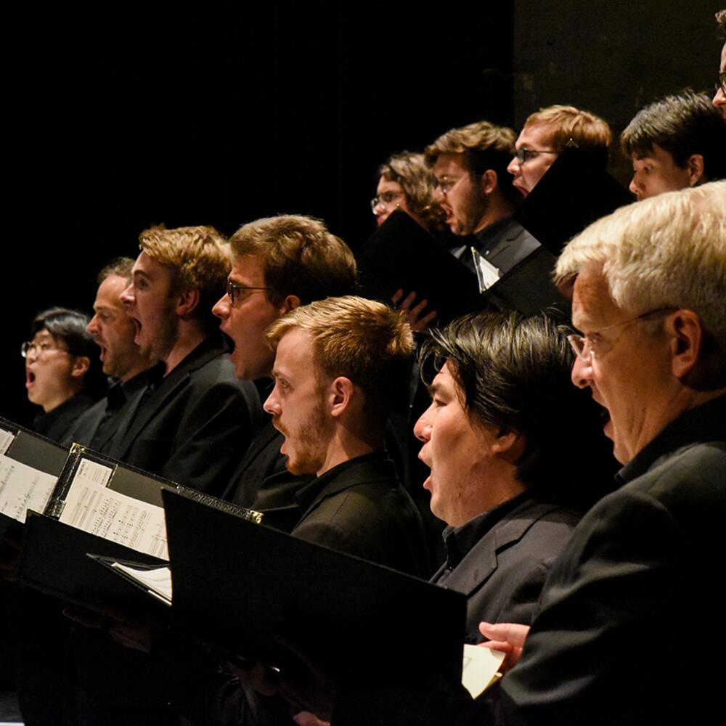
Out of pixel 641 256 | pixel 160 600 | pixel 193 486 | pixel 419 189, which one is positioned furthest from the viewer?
pixel 419 189

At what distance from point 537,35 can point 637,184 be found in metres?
2.66

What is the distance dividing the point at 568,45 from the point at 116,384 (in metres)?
2.08

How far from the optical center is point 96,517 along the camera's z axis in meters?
4.92

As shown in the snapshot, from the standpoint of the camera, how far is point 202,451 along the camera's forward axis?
6211 mm

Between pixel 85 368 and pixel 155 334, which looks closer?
pixel 155 334

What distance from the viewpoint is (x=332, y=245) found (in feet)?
21.1

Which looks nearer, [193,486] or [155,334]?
[193,486]

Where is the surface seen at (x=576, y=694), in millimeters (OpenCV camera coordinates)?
(231, 358, 2570)

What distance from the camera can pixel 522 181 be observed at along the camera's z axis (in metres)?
7.36

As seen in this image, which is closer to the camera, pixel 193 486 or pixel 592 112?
pixel 193 486

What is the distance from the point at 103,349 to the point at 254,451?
3147 mm

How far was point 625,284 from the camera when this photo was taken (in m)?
2.83

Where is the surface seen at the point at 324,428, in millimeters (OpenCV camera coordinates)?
(-78, 135, 4887)

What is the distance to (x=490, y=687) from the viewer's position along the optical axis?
3.03m

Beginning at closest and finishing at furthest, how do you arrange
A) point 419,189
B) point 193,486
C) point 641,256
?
point 641,256 → point 193,486 → point 419,189

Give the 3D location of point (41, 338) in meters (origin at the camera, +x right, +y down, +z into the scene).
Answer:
(-1.41, -0.11, 10.41)

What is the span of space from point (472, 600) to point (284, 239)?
9.38ft

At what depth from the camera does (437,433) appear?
4102 mm

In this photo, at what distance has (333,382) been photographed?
4918mm

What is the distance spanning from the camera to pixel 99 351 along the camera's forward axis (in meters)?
10.6

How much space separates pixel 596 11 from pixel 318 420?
3.97 m

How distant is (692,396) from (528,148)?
4.67m
